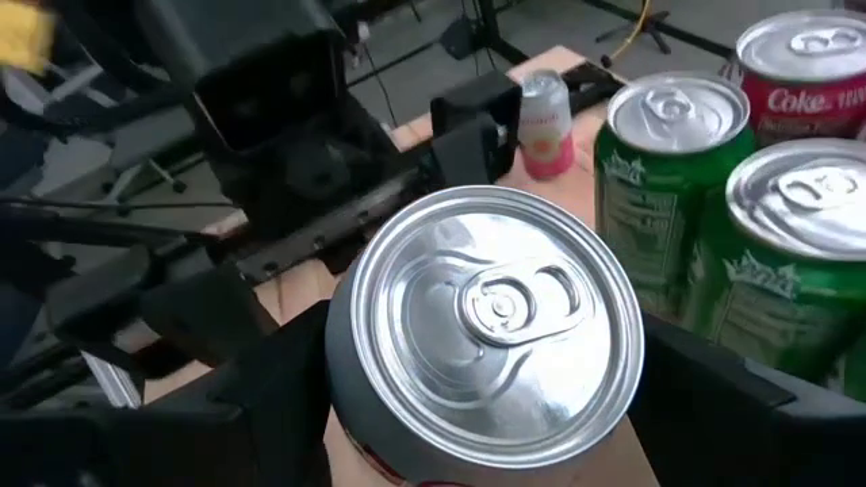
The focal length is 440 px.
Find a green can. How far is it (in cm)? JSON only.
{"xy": [674, 141], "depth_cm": 17.7}
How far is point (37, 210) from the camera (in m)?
0.442
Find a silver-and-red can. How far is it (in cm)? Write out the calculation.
Position in the image: (545, 108)
Opposite edges: (540, 70), (549, 177)
Span in the image = √((549 − 540)² + (177 − 70)²) = 107 px
Actual span ≈ 12.8 cm
Depth = focal length × actual span / span in the image = 440 × 12.8 / 107 = 52.6 cm
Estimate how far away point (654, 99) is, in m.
0.194
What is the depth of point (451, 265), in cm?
8.5
